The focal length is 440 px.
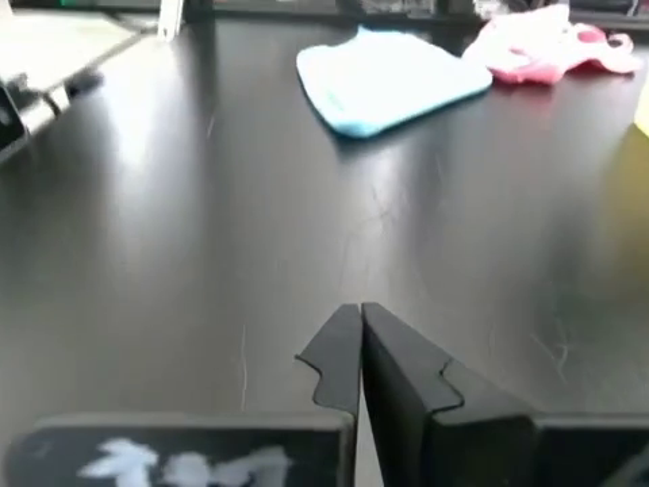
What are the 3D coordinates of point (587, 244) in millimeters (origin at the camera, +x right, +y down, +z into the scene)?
(147, 0, 246)

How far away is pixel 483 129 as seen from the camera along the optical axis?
356 millimetres

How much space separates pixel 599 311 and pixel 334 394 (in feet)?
0.637

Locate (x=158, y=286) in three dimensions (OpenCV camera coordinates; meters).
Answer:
(-0.079, 0.020, 0.207)

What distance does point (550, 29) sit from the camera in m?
0.473

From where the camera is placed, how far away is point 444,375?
2.68 inches

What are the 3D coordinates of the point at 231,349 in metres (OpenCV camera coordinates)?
(-0.039, 0.044, 0.182)

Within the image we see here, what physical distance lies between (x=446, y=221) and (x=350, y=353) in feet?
0.642

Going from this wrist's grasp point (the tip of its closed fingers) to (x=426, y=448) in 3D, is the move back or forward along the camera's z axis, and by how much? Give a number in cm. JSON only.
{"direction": "back", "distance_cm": 4.9}

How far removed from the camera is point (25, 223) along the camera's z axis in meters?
0.238

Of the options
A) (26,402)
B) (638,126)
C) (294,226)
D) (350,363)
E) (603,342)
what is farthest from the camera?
(638,126)

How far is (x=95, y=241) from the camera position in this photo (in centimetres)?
23.0

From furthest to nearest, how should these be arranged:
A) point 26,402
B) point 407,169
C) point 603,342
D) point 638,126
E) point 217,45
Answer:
point 217,45 > point 638,126 > point 407,169 > point 603,342 > point 26,402

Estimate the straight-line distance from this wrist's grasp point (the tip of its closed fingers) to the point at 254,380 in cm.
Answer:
7.9

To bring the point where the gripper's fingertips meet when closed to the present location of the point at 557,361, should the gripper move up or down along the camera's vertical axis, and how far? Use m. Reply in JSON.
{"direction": "down", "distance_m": 0.031}

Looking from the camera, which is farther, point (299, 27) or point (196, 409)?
point (299, 27)

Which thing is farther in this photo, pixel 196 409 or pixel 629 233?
pixel 629 233

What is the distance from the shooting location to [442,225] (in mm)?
254

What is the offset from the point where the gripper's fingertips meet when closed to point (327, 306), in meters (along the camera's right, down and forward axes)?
(-0.007, 0.010, 0.093)

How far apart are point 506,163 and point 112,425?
32.5 centimetres

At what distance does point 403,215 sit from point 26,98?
0.933ft

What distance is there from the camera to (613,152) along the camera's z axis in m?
0.334

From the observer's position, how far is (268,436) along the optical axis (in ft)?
0.114

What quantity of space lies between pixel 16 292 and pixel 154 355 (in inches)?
3.18

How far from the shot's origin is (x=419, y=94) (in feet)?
1.228

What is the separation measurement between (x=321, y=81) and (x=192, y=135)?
0.127 m

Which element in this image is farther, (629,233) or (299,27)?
(299,27)
